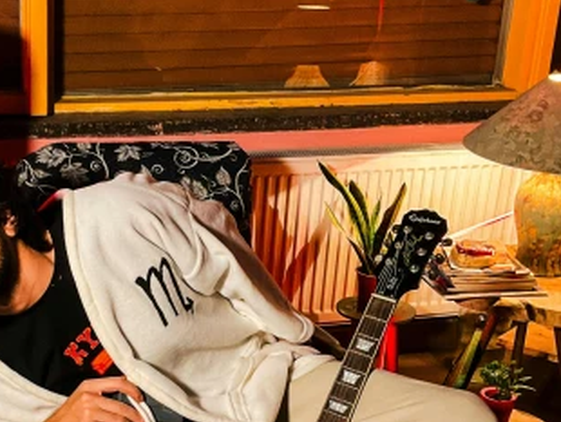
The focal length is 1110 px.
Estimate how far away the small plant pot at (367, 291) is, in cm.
277.1
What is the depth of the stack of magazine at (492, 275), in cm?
272.1
